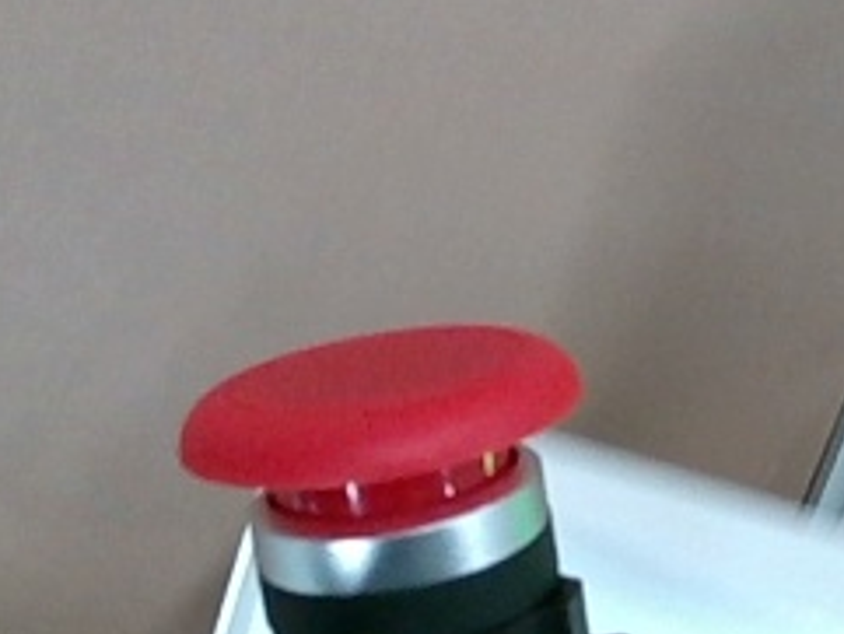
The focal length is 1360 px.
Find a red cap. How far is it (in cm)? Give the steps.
Pixel: (386, 411)
Opposite edges: (184, 461), (573, 358)
Size in pixels = √((573 − 184)² + (461 − 358)²) = 402 px
Actual size ≈ 4.1 cm
Distance from the camera = focal length × actual size / size in pixels = 1360 × 4.1 / 402 = 13.9 cm
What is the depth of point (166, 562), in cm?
39.7
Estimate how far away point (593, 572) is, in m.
0.313
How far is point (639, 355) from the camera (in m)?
0.389
